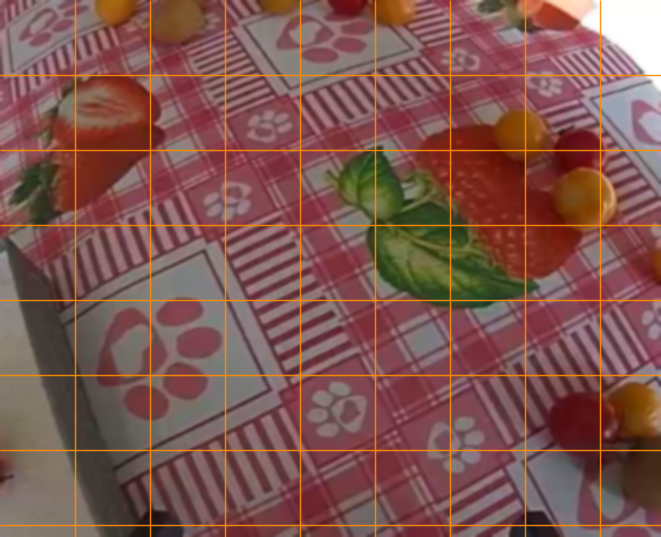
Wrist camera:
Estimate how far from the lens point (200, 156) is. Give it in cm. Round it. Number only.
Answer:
22
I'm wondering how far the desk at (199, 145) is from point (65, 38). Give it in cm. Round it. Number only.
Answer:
14
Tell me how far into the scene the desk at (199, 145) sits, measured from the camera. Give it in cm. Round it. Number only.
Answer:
23
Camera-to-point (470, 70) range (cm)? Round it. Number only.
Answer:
24
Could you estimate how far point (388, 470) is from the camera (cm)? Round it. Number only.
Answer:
16
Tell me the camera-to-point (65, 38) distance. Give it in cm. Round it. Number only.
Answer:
27
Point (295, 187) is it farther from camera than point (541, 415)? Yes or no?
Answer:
Yes
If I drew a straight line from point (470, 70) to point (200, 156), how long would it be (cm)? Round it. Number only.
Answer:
13
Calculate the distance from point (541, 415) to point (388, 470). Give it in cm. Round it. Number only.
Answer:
6
